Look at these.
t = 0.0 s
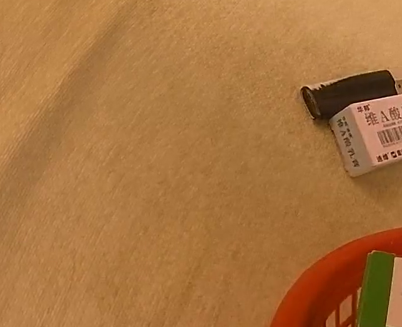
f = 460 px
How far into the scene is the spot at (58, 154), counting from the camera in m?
approximately 0.277 meters

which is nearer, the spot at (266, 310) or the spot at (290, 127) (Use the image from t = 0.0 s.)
the spot at (266, 310)

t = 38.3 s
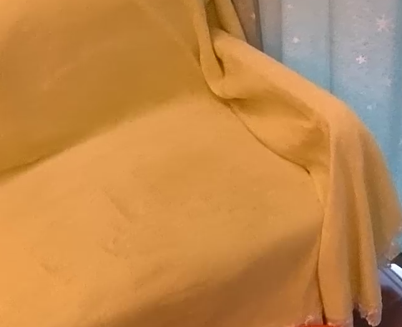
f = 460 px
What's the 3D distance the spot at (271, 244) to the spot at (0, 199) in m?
approximately 0.612 meters

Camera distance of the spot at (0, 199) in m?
approximately 0.998 meters

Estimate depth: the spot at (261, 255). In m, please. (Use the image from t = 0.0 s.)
approximately 0.288 meters

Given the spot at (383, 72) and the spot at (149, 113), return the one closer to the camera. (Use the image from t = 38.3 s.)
the spot at (383, 72)

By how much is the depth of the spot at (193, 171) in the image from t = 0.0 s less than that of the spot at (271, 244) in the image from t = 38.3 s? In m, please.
0.597 meters

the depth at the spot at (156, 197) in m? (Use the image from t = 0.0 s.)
approximately 0.283 meters

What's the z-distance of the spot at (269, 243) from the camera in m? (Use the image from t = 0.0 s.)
approximately 0.291 meters

